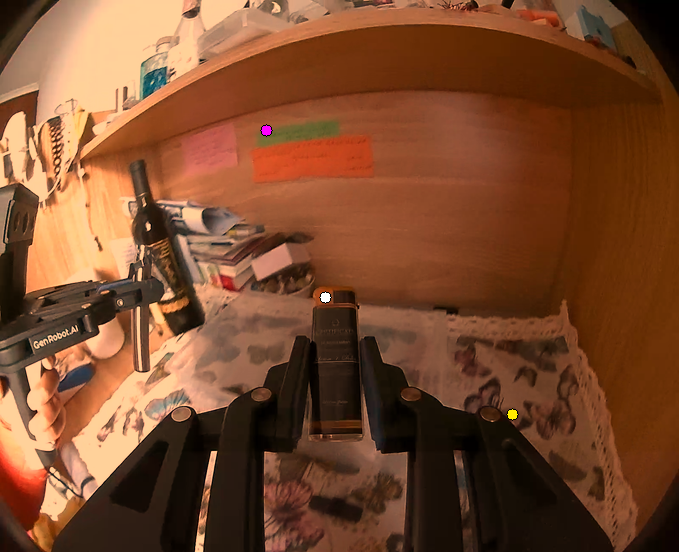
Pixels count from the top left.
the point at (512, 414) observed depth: 7.9 inches.
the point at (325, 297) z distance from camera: 5.2 inches.
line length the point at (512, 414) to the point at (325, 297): 9.4 inches.
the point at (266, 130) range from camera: 14.4 inches.
